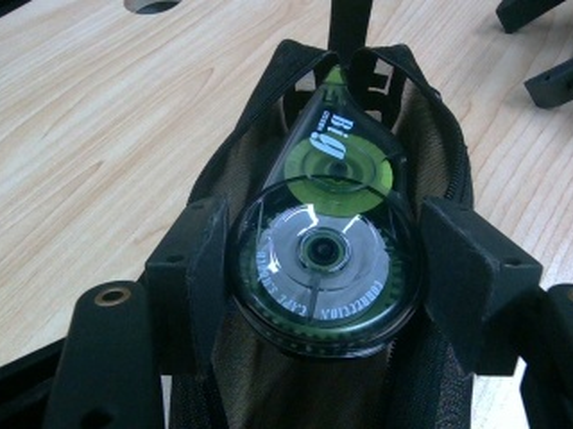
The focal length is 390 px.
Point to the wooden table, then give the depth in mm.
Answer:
[43,134], 241 mm

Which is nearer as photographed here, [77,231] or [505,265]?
[505,265]

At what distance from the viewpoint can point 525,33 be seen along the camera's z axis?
272mm

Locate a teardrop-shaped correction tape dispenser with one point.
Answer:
(339,170)

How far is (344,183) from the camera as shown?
9.9 centimetres

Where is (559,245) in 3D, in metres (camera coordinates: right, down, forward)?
(0.132, 0.015, 0.185)

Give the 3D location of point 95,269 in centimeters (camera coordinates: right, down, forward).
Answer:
(-9.4, 2.7, 19.1)

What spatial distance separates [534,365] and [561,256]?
143mm

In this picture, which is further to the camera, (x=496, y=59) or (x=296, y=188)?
(x=496, y=59)

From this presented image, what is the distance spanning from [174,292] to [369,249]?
46mm

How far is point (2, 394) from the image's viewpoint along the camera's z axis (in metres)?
0.063

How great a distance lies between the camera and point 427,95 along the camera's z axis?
0.480ft

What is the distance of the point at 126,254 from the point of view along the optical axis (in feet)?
0.636

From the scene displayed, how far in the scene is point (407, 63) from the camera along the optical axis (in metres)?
0.163

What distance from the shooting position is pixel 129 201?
21.1 centimetres

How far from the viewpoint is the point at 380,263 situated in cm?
9.2

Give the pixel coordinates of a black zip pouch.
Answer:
(436, 134)

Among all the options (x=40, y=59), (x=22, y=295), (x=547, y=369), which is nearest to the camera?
(x=547, y=369)

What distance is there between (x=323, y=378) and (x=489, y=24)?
0.898 feet

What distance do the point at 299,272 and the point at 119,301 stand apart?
4.0 cm
